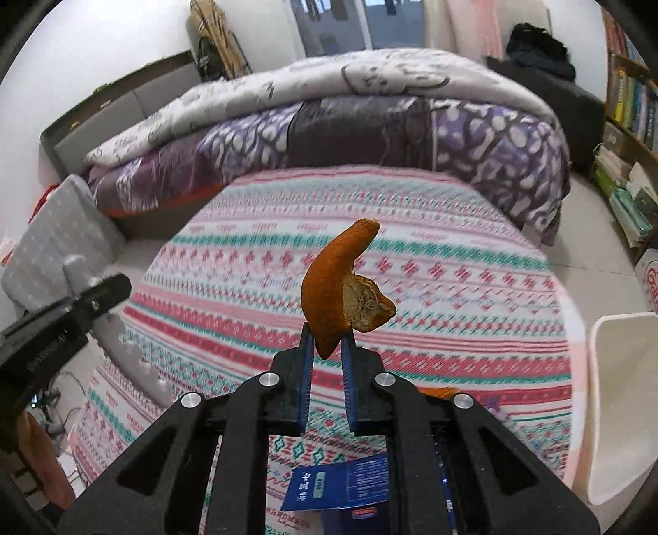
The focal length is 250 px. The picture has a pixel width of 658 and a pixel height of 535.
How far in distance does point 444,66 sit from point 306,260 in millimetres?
528

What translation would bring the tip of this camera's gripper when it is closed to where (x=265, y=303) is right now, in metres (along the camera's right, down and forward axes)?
(-0.072, 0.002, 0.144)

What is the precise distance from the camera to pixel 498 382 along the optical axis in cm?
16.7

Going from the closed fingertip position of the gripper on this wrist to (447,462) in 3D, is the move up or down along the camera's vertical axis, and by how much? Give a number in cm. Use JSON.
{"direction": "down", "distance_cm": 1.8}

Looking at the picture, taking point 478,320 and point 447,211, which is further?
point 447,211

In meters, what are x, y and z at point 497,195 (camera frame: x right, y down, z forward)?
(0.294, -0.129, 0.360)

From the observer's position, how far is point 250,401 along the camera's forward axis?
63 mm

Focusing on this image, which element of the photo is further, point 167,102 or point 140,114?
point 167,102

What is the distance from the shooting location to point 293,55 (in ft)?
5.92

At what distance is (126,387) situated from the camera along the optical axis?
0.23 metres

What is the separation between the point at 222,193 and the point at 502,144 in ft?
1.71

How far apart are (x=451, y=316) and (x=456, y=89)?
41.3cm

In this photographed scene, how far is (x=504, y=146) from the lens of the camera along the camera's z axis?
309 mm

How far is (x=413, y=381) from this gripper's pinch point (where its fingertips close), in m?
0.11

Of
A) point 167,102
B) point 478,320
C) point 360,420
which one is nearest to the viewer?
point 360,420

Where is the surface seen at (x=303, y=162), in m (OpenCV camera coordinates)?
(-0.049, -0.200, 0.445)

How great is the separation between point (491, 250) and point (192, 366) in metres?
0.36

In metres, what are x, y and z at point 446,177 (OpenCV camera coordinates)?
(0.187, -0.146, 0.358)

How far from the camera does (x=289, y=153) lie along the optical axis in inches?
17.57

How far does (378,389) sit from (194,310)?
0.936 feet

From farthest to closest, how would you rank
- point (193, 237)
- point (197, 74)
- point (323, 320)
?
point (197, 74) → point (193, 237) → point (323, 320)

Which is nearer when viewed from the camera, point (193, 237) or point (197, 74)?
point (193, 237)

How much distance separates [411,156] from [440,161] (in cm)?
5.1

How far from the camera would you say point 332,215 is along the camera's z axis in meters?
0.33

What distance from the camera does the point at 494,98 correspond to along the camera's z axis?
0.32 meters

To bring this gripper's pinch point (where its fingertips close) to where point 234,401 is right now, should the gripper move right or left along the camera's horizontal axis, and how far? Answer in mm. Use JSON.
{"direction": "left", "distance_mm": 28}

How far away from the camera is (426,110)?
34.9cm
